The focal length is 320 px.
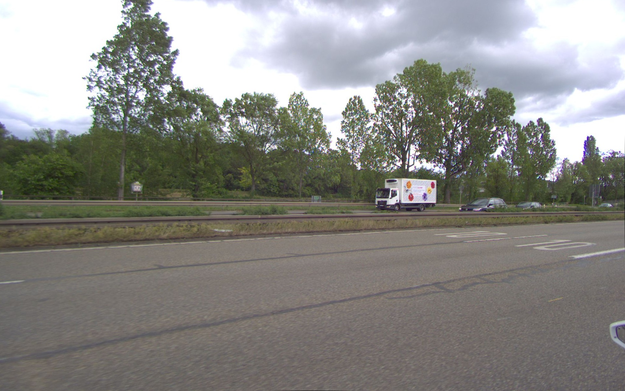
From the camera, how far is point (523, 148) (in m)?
70.7

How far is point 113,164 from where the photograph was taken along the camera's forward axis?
35348 millimetres

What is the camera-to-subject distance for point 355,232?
1240 cm

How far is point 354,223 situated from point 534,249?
21.4 feet

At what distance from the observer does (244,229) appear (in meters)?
11.3

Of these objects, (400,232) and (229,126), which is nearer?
(400,232)

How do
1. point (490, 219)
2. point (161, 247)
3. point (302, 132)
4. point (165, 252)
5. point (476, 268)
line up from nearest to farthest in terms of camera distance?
point (476, 268) < point (165, 252) < point (161, 247) < point (490, 219) < point (302, 132)

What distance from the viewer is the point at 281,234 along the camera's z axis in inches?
456

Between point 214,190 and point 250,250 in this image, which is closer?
point 250,250

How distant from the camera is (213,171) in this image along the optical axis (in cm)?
3599

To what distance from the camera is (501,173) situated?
6745 cm

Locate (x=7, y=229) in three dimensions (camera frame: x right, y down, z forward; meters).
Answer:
(-8.21, 0.82, 8.57)

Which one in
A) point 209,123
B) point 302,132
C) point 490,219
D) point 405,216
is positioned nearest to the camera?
point 405,216

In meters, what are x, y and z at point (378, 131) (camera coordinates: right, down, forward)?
(8.86, -8.87, 44.68)

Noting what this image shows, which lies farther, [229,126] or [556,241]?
[229,126]

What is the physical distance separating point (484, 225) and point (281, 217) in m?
11.0

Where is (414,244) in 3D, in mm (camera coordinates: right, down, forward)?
(3017, 1346, 9664)

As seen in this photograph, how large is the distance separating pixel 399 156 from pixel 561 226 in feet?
113

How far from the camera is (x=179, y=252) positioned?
25.0ft

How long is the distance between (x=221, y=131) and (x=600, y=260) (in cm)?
3351

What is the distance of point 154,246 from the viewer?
8329mm

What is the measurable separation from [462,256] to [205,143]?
28606mm

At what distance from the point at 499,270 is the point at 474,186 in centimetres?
6171
